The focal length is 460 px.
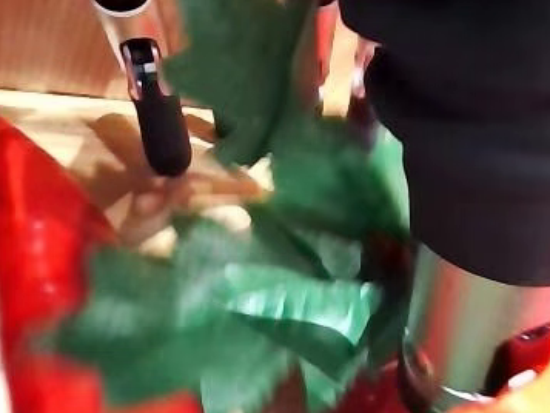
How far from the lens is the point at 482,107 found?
0.194 feet

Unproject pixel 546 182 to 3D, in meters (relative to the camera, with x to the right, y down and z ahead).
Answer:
(0.037, -0.003, 0.063)

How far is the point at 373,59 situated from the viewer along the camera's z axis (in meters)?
0.074

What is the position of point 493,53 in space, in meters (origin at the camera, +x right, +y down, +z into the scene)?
(0.025, -0.017, 0.053)

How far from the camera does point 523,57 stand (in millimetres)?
51

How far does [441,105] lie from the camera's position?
0.064m

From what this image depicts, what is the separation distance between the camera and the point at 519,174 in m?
0.063

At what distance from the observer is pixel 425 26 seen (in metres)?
0.057

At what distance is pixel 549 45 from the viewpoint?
0.050 metres

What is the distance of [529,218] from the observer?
0.223 feet

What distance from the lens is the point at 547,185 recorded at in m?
0.063
